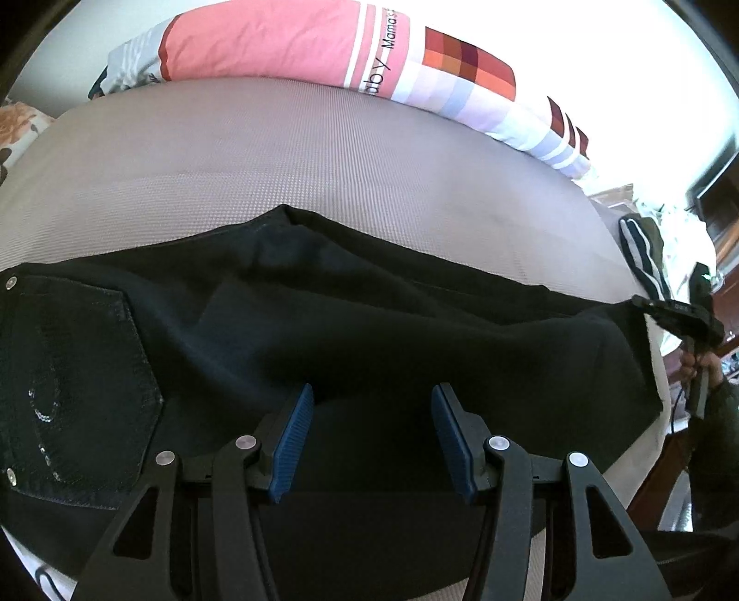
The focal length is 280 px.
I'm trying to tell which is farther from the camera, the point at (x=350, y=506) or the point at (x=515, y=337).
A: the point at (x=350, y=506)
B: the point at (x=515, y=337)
B
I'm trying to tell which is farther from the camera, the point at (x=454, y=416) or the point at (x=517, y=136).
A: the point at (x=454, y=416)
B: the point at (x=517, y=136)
B
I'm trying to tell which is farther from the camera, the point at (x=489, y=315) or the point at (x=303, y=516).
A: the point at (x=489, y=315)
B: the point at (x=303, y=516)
A
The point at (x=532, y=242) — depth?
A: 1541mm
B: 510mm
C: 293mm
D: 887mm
C
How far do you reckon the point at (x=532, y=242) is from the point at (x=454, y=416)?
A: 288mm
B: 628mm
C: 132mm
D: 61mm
A
